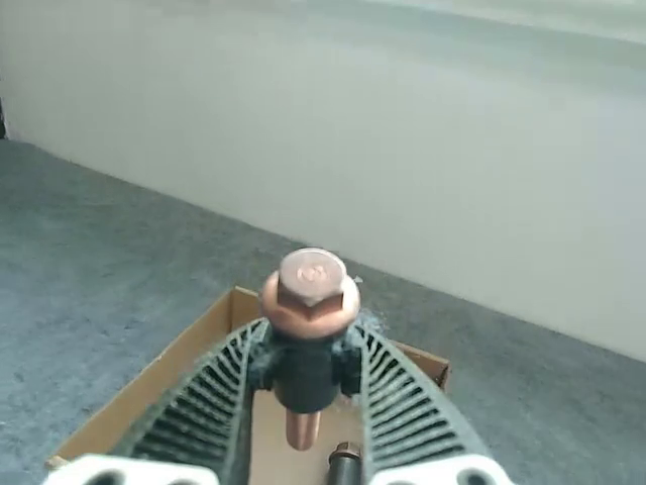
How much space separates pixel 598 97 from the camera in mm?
322

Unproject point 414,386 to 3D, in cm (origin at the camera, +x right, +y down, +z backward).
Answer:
(1.7, 3.0, -9.5)

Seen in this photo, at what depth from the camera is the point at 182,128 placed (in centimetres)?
49.3

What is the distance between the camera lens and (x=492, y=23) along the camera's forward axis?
330 millimetres

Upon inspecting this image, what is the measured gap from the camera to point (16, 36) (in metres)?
0.54

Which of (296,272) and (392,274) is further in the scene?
(392,274)

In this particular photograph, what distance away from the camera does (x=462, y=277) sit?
0.42 metres

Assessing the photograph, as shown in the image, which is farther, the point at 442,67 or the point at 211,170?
the point at 211,170

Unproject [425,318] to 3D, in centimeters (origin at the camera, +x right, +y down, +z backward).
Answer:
(8.0, 6.6, -39.7)

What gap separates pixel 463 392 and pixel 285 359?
254 millimetres

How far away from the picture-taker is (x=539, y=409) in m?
0.32

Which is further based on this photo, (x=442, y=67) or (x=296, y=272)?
(x=442, y=67)

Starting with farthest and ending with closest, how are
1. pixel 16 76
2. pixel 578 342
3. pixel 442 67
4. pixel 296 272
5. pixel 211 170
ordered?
pixel 16 76 → pixel 211 170 → pixel 578 342 → pixel 442 67 → pixel 296 272

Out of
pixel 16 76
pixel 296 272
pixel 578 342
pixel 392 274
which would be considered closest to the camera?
pixel 296 272

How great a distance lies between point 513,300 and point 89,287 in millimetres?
365

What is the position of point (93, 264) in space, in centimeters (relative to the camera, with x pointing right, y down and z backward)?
(-21.5, 1.9, -40.7)

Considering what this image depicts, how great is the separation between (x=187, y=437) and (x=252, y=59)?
1.320 ft

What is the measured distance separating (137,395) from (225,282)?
173mm

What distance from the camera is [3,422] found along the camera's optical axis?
0.26 m

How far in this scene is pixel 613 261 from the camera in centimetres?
36.2

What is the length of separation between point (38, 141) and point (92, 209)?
199 mm

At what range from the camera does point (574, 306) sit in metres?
0.39

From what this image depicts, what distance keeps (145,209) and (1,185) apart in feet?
0.56
